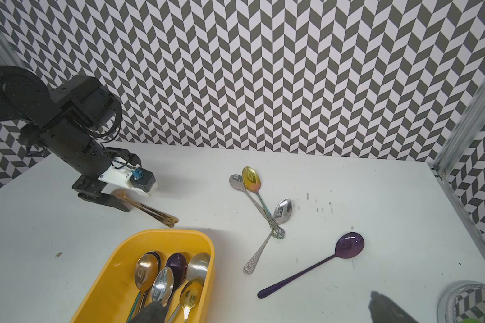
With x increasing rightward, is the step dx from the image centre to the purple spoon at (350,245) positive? yes
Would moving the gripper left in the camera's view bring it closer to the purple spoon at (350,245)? no
